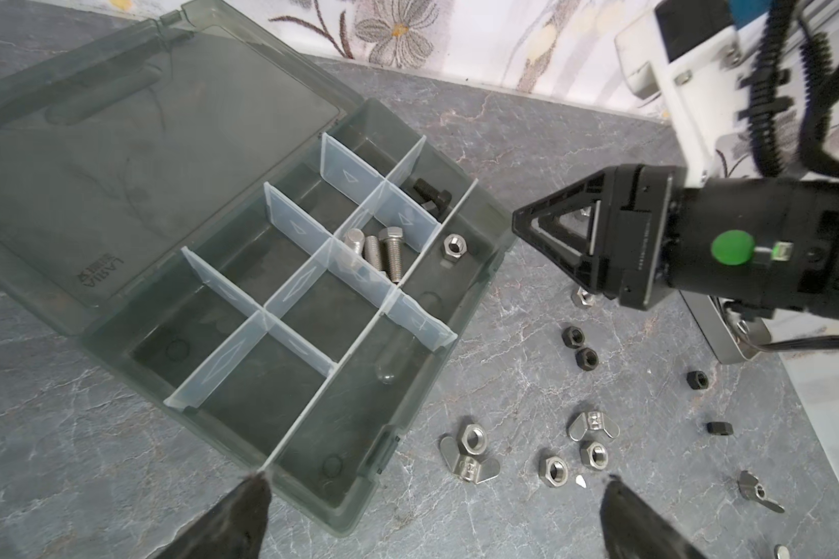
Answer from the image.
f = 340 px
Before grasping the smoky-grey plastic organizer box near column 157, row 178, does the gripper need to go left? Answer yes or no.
Yes.
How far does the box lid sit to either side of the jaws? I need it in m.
left by 0.267
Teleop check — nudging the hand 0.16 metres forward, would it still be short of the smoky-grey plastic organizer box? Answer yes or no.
Yes.
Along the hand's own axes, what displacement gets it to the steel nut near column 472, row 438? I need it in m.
right by 0.037 / down by 0.155 / forward by 0.162
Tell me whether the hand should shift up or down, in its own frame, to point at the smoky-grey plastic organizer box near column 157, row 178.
up
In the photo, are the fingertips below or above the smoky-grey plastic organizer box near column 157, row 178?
Below.
